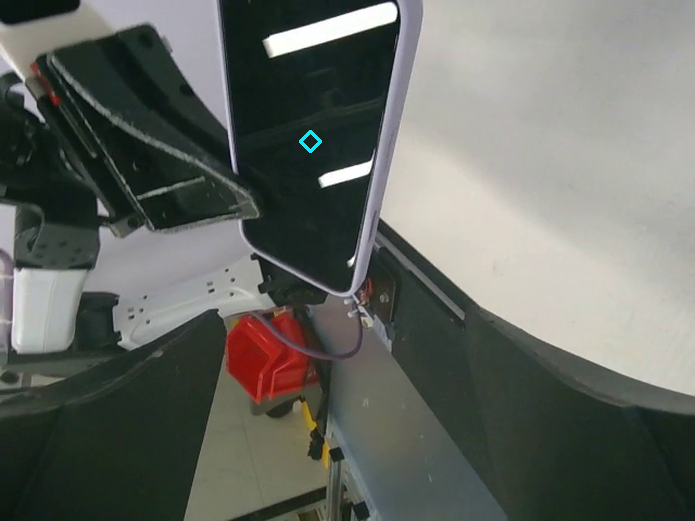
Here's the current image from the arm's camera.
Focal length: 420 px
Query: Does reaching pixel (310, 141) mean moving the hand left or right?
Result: left
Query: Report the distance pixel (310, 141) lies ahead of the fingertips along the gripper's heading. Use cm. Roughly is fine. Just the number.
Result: 6
